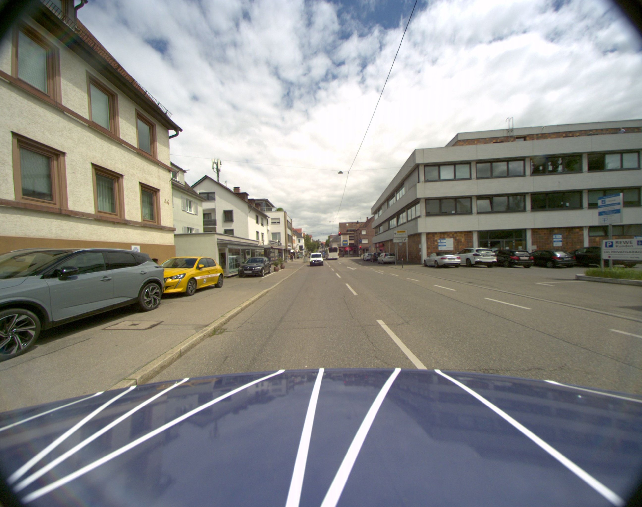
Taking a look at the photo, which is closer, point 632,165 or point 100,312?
point 100,312

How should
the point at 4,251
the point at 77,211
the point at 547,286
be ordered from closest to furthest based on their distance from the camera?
1. the point at 4,251
2. the point at 77,211
3. the point at 547,286

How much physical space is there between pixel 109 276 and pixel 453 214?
26.8m

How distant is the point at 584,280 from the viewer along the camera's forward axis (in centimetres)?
955

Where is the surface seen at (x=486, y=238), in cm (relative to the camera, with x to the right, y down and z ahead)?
(2076, -228, 2858)

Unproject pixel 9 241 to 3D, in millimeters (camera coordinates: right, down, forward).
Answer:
(-7087, -317, 5111)

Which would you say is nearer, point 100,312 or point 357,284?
point 100,312

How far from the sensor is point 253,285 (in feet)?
42.2

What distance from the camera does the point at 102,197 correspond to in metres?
7.76

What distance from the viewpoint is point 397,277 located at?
1420cm

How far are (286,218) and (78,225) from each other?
42.5 metres

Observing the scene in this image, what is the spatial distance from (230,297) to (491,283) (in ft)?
38.0

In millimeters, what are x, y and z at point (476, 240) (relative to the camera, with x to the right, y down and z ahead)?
(16189, -1666, 23592)

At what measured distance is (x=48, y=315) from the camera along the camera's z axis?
3613 millimetres

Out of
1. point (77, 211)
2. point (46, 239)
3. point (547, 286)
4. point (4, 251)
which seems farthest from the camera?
point (547, 286)

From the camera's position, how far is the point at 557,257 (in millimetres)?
18257

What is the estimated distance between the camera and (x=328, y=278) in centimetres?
1510

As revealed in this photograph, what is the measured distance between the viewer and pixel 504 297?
7742 millimetres

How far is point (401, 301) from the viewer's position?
7.37 metres

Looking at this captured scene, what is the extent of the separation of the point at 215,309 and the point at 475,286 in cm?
1055

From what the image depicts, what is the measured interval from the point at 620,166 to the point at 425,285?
29178 millimetres

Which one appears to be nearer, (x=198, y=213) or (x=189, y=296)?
(x=189, y=296)

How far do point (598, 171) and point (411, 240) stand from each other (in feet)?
61.0
